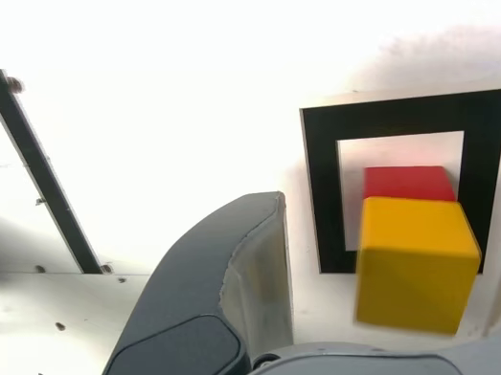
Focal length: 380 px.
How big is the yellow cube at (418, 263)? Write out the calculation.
Real span: about 5.3 cm
Endpoints: (411, 329), (425, 200)
Span in pixels = sqrt((425 - 411)^2 + (329 - 200)^2) = 130 px
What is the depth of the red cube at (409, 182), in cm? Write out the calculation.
Real span: about 4.0 cm
Endpoints: (364, 180), (451, 184)
Span in pixels = sqrt((451 - 364)^2 + (184 - 180)^2) = 87 px
Depth = focal length * real span / span in pixels = 380 * 4.0 / 87 = 17.5 cm
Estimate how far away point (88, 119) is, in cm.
22.1
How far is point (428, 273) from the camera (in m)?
0.133
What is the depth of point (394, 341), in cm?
26.4
